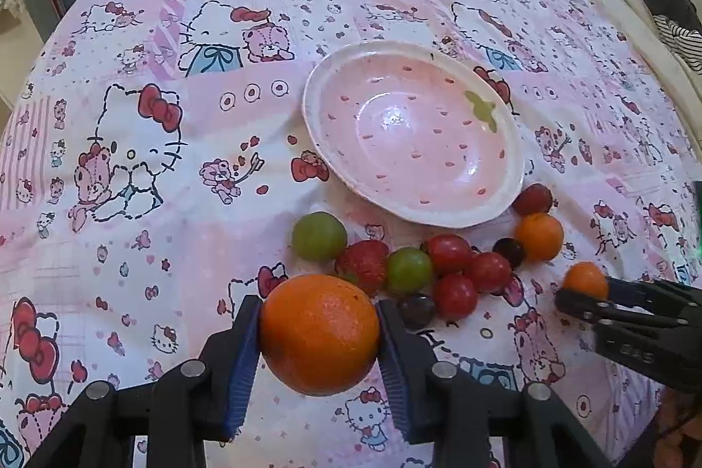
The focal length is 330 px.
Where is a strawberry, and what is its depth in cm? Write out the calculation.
Location: (361, 265)
Endpoints: (345, 249), (385, 274)
Span in pixels = √((385 − 345)² + (274 − 249)²) = 47 px
True span ≈ 2.9 cm
Depth = focal length × true span ÷ span in pixels = 330 × 2.9 ÷ 47 = 20.4 cm
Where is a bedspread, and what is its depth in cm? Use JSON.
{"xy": [156, 171], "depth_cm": 22.7}
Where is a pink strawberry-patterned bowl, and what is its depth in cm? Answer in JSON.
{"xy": [411, 130], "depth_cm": 27.4}
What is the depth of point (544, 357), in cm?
18.2
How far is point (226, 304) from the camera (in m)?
0.188
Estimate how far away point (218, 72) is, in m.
0.260
